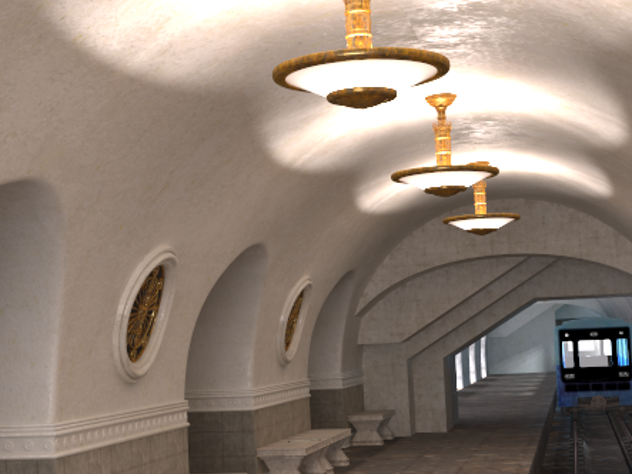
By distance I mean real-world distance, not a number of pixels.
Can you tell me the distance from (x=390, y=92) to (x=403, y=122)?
5950mm

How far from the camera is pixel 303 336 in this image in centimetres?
1791

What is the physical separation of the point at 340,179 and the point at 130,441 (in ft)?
15.4

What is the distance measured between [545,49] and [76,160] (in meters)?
3.62

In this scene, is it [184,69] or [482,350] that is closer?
[184,69]

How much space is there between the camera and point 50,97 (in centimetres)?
743

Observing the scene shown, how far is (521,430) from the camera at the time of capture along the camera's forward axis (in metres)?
23.3

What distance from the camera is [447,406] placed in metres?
24.0

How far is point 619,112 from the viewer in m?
10.8

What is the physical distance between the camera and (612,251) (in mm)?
20898

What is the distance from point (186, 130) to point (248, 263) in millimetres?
5132

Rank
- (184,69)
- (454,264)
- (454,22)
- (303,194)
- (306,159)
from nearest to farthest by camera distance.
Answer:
(184,69) → (454,22) → (306,159) → (303,194) → (454,264)

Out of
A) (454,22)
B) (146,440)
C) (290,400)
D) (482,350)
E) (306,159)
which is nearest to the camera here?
(454,22)

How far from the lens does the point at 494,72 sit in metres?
10.8

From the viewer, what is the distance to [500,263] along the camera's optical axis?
22141mm

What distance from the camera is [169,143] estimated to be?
9.52 metres

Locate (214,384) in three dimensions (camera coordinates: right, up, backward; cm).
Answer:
(-123, -179, -1531)

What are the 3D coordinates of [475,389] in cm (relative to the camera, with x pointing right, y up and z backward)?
(533, -508, -4256)

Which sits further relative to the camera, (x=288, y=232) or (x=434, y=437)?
(x=434, y=437)

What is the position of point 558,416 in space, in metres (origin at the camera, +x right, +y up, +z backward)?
(8.11, -6.00, -42.73)

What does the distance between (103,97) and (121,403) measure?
11.9ft

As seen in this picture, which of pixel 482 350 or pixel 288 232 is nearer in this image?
pixel 288 232

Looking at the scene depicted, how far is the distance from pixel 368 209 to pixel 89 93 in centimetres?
963
